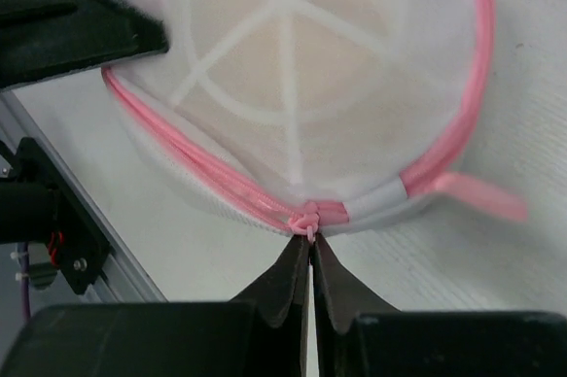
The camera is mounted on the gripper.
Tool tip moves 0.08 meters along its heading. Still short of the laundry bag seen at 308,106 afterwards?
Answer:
no
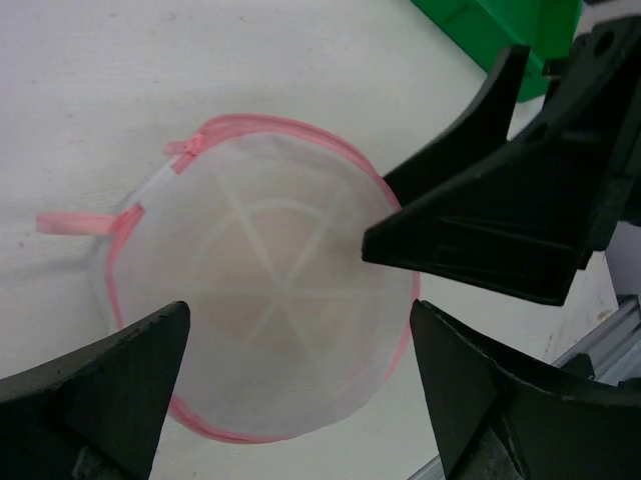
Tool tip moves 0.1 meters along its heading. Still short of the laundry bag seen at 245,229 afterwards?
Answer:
no
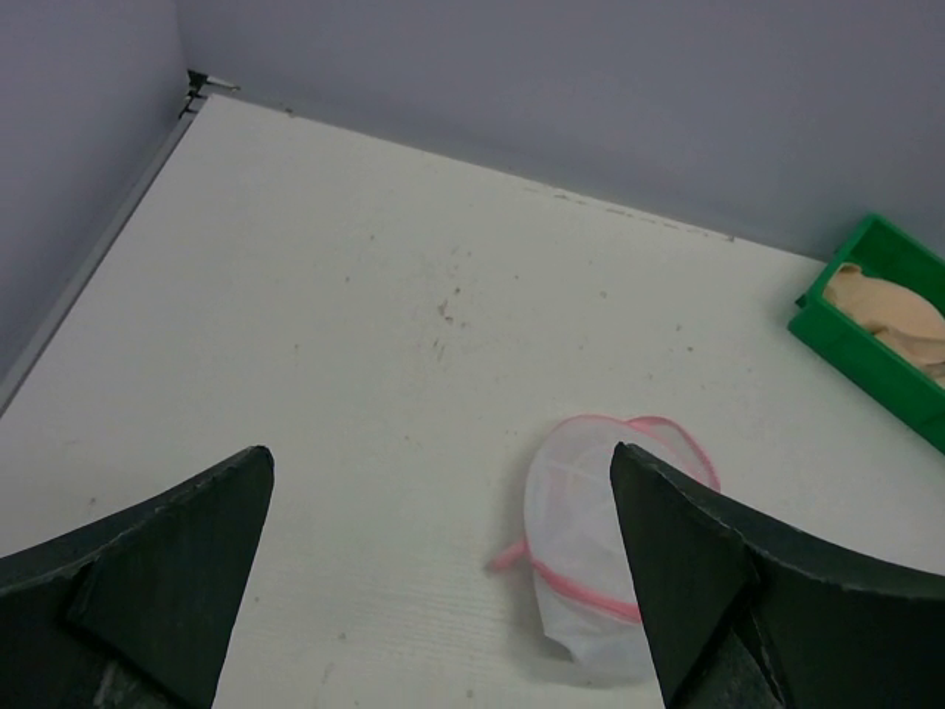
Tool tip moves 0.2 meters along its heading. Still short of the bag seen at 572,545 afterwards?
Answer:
no
